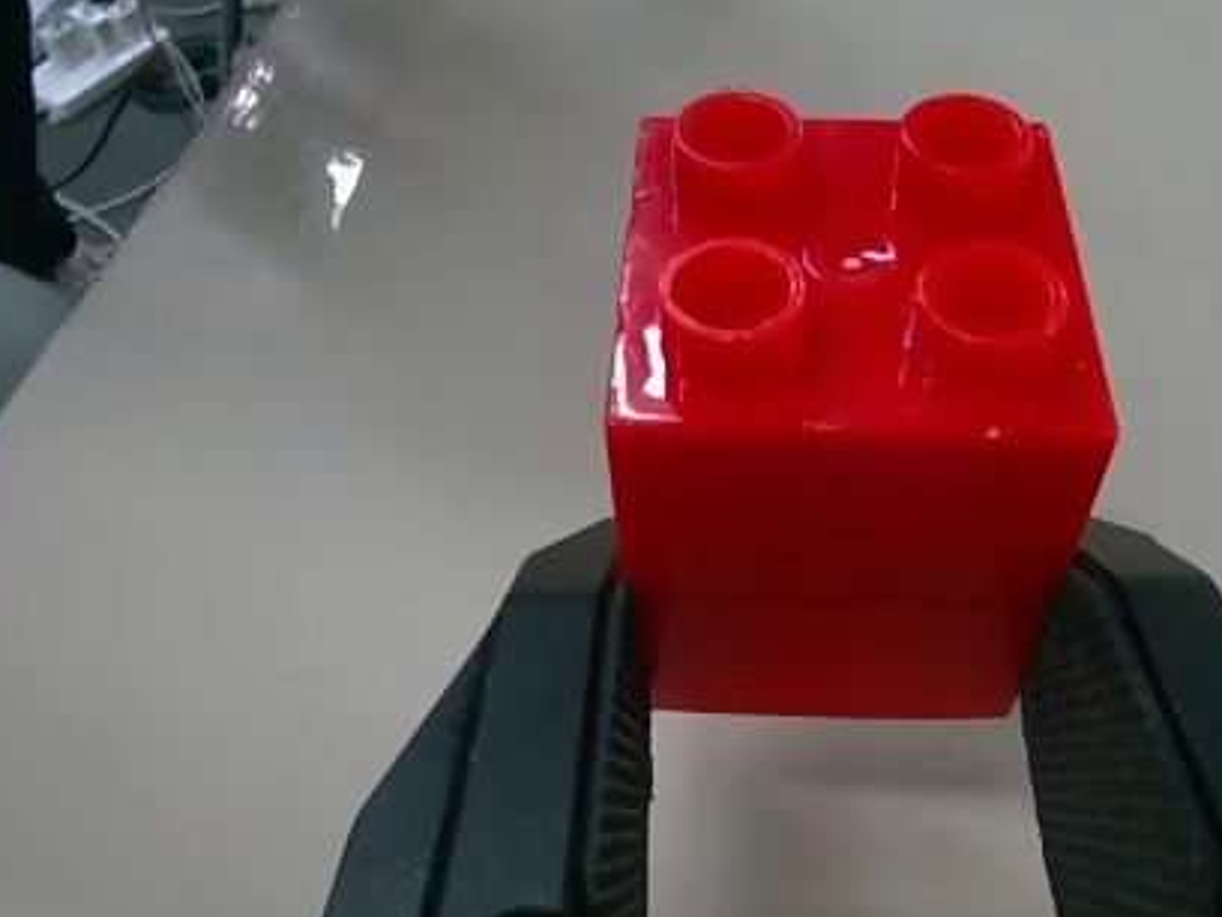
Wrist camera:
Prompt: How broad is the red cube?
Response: 31 millimeters.

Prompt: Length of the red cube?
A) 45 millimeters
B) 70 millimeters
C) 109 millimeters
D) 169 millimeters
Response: A

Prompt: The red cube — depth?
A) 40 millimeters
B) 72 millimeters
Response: B

